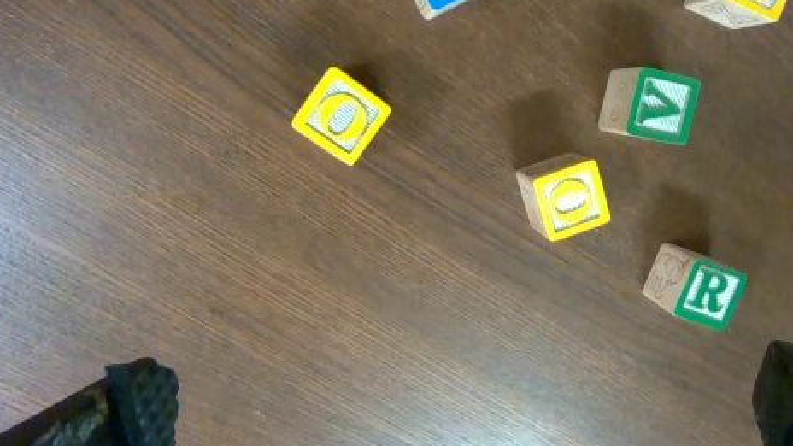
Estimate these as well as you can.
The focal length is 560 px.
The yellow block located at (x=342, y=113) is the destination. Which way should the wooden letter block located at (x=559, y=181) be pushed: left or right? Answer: left
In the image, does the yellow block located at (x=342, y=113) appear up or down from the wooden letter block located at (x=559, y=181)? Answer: up
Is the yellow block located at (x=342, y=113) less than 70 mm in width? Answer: yes
